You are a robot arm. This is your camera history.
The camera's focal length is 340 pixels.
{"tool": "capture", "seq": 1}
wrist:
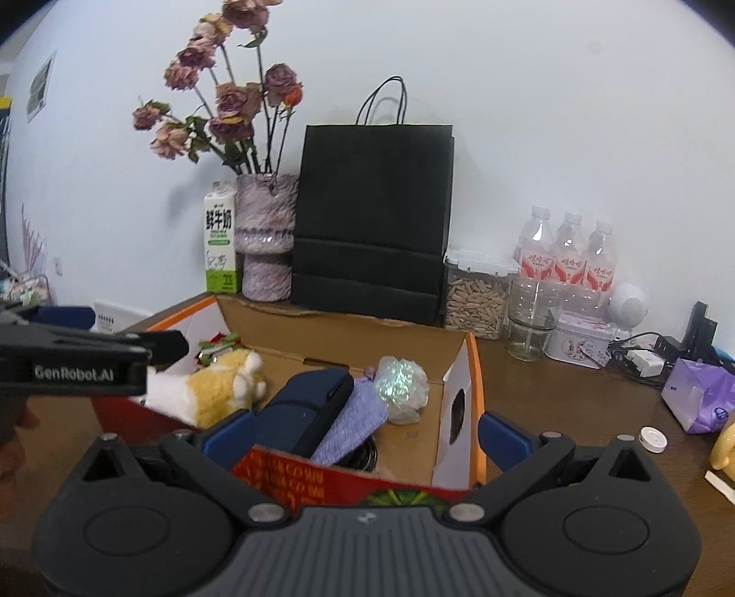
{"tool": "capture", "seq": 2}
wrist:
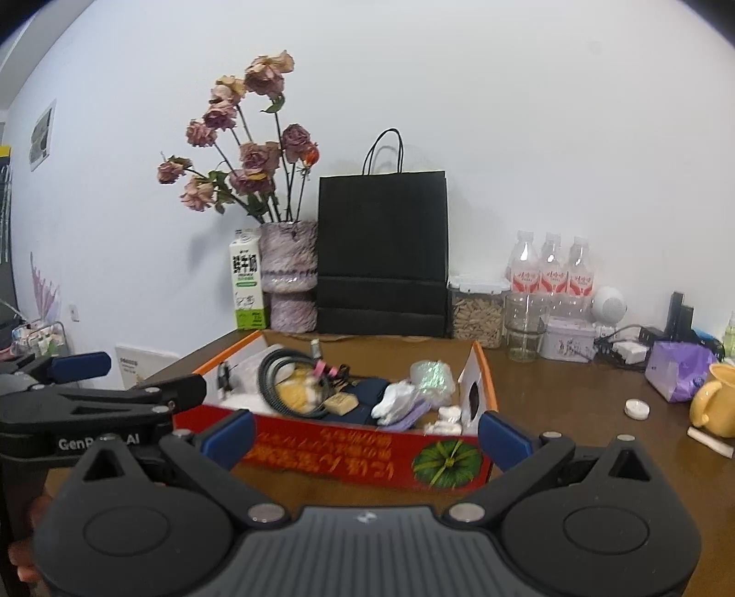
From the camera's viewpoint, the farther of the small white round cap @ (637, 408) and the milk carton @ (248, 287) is the milk carton.
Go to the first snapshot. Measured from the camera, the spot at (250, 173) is 21.1 in away.
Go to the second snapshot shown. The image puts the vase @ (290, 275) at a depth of 27.1 in.
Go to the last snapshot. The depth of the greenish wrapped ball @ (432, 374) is 15.9 in.
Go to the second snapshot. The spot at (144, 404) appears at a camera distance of 5.2 in.
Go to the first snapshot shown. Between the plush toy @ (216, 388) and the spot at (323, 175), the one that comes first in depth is the plush toy @ (216, 388).
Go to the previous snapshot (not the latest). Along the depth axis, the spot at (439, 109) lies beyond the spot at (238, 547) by 18.7 in.
